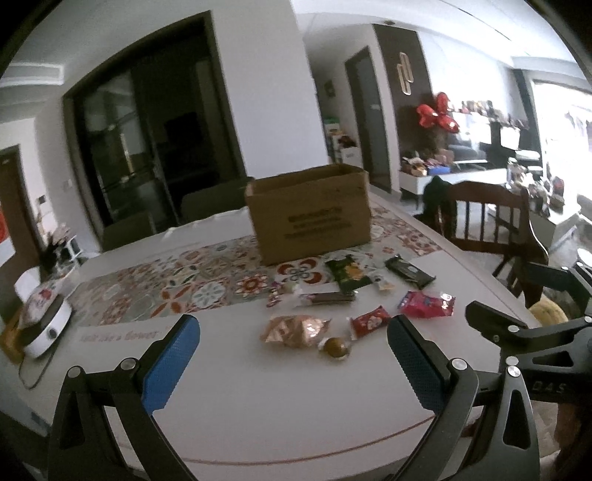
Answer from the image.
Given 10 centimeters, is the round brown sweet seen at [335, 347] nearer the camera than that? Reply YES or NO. NO
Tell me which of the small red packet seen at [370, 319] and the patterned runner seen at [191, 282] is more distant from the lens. the patterned runner
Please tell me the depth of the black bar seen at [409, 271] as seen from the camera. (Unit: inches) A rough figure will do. 13 inches
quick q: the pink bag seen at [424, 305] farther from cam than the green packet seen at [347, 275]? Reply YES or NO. NO
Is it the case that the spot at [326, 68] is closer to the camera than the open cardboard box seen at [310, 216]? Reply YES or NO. NO
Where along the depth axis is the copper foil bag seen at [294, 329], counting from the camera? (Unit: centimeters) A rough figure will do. 27 centimeters
